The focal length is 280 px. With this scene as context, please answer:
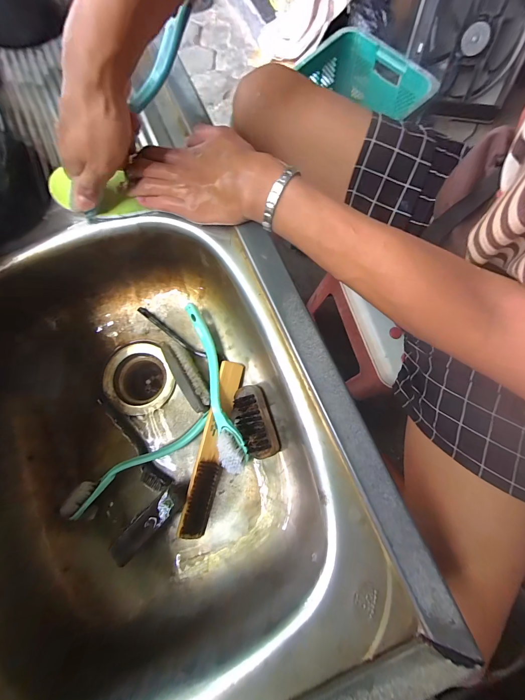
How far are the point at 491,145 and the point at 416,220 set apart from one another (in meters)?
0.11

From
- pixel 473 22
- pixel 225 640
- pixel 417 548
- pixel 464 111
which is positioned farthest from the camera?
pixel 464 111

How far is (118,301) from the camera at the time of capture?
43.4 cm

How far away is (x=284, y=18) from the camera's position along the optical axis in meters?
1.18

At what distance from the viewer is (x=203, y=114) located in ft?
1.18

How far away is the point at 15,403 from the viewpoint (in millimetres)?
380

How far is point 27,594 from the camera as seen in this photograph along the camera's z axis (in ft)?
0.99

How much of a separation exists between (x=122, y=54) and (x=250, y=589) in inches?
20.32

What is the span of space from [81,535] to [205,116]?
556 millimetres

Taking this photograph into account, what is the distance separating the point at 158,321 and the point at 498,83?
1491 millimetres

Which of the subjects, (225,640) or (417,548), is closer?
(417,548)

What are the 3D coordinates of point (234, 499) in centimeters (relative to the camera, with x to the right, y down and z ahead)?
(-3.8, 20.2, 38.2)

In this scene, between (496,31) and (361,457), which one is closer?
(361,457)

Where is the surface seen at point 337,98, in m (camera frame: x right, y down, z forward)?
(0.098, -0.330, 0.371)

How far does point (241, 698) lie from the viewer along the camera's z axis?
0.24 metres

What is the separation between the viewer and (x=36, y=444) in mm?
388

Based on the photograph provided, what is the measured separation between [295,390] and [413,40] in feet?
4.70

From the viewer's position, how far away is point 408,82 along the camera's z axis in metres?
0.82

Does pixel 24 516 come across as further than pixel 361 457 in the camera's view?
Yes

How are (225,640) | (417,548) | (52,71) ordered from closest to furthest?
(417,548), (225,640), (52,71)

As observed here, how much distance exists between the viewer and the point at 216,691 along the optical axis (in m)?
0.23

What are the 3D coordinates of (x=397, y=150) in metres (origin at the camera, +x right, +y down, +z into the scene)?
(0.172, -0.253, 0.359)

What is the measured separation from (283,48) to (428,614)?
5.200 feet
